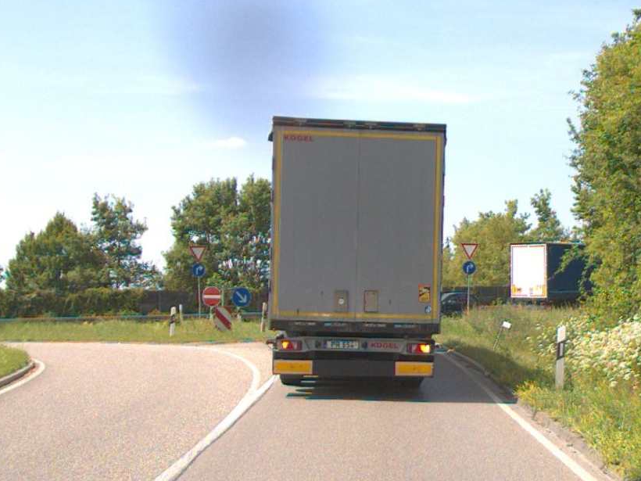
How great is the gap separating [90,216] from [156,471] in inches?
2823

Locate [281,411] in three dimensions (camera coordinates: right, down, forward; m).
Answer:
(-0.51, 2.18, 16.95)

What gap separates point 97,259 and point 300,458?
7158 cm

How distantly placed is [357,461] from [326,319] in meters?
6.83

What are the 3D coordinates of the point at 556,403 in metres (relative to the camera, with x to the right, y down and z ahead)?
(2.89, 1.90, 15.19)

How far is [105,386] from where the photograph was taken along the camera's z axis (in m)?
21.8

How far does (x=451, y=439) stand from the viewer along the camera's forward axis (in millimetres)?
13924

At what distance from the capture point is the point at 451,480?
10514 millimetres

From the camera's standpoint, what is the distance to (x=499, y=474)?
11.0 m

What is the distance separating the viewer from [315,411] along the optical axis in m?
17.1

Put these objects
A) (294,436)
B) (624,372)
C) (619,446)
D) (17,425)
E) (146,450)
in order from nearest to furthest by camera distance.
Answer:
(619,446), (146,450), (294,436), (17,425), (624,372)

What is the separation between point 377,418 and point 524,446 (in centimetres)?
320

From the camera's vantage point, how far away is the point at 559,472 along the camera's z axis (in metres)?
11.1

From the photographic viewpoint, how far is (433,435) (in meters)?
14.2

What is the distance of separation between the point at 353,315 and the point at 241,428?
407 cm

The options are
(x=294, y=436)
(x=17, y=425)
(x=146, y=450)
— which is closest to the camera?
(x=146, y=450)

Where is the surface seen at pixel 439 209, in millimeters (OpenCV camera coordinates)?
(1742, -440, 18462)

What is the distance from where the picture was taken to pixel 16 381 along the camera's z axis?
22295 mm

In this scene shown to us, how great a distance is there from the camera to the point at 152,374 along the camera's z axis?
24.8 meters

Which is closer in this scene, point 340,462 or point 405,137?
point 340,462

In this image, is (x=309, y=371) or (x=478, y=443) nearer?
(x=478, y=443)

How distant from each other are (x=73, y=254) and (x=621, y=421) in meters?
71.1

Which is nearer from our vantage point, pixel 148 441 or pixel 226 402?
pixel 148 441
